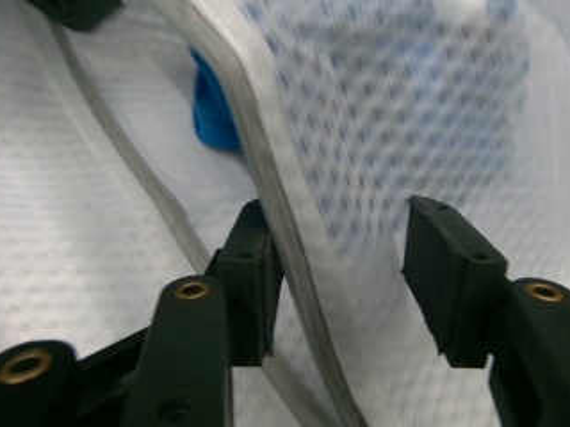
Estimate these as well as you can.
(1) Is it the point at (211,281) or the point at (59,303) that's farther from the camera? Tell me briefly.
Solution: The point at (59,303), by depth.
(2) What's the range from the camera to the point at (11,324) (metres)? Tell me briefly.
Solution: Maybe 0.139 metres.
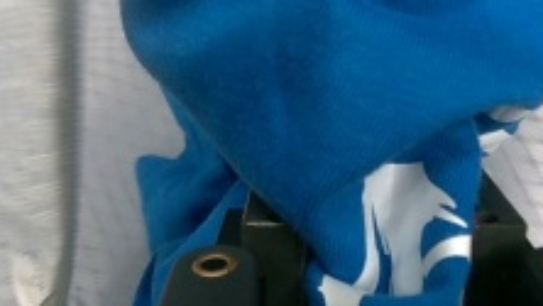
(3) What's the range from the camera to the point at (353,204) (metres)? Tell me briefly.
Solution: Maybe 0.077 metres.
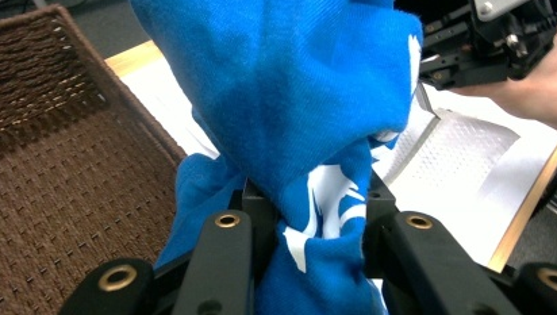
(4) What's the range from the camera to the point at (479,25) (metres)? Tell me briefly.
Solution: Maybe 0.197 metres.
